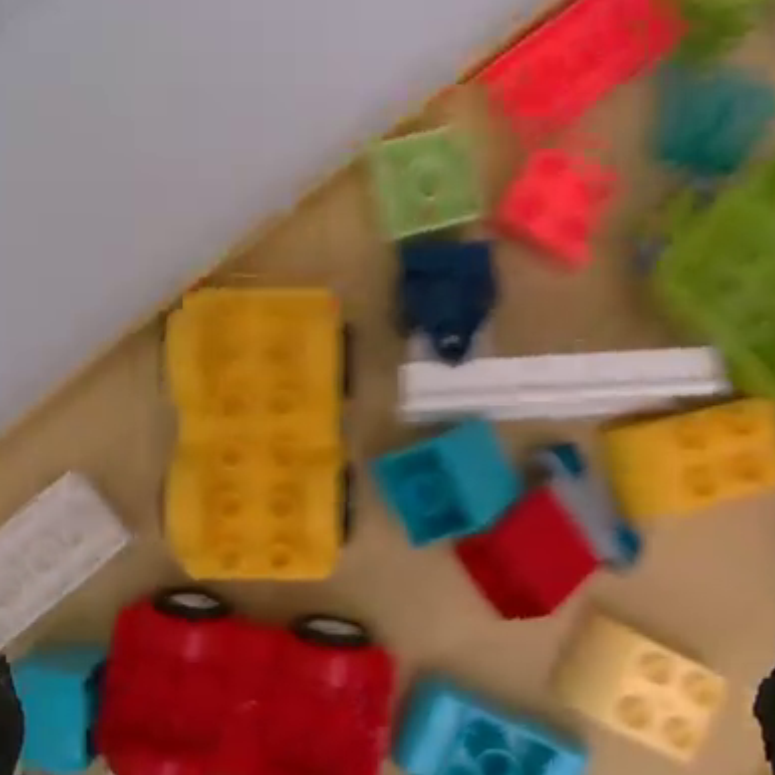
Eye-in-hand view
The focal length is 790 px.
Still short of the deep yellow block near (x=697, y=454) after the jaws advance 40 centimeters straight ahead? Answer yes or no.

no

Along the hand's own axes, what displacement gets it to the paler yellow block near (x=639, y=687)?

8.9 centimeters to the right; 12.8 centimeters down; 12.7 centimeters forward

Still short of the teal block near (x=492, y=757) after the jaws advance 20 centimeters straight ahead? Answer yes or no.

no

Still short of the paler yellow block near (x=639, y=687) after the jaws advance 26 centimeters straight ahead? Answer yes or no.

no

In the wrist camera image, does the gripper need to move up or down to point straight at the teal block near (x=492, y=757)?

down

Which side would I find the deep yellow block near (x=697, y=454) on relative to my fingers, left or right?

right

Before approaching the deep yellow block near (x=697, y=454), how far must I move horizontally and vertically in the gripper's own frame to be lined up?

10.9 centimeters to the right; 5.8 centimeters down

